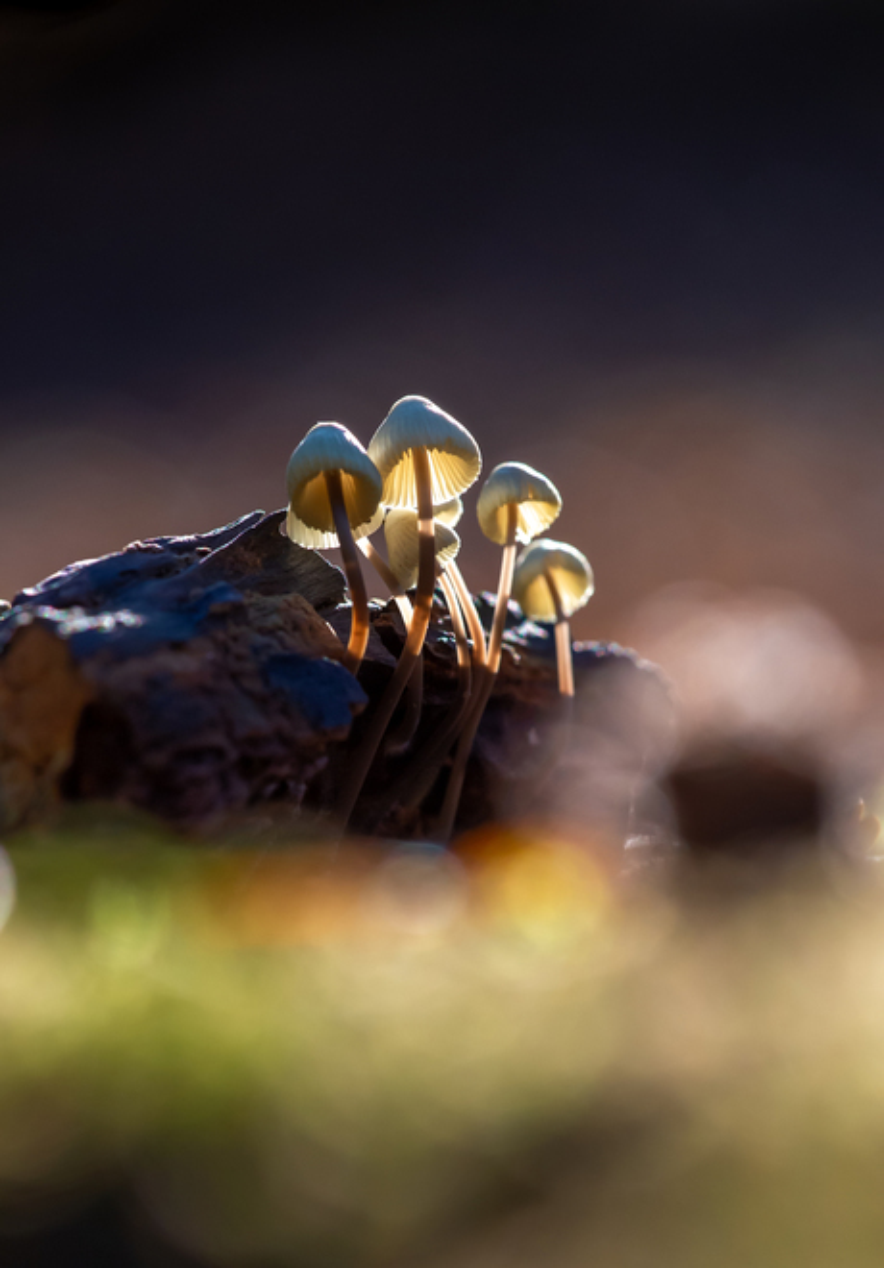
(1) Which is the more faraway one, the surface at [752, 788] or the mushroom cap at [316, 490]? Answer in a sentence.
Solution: Out of the surface at [752, 788] and the mushroom cap at [316, 490], the one further from the camera is the surface at [752, 788].
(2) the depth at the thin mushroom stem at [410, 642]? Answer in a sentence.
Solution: From the viewpoint of this photo, the thin mushroom stem at [410, 642] is 118 mm away.
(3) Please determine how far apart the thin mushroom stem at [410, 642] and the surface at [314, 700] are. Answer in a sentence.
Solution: The thin mushroom stem at [410, 642] and the surface at [314, 700] are 21 mm apart.
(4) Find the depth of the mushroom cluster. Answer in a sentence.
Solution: The camera sees the mushroom cluster at a depth of 119 mm.
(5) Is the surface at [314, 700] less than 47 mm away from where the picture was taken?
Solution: nope
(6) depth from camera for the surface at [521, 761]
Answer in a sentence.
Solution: The surface at [521, 761] sits 139 mm from the camera.
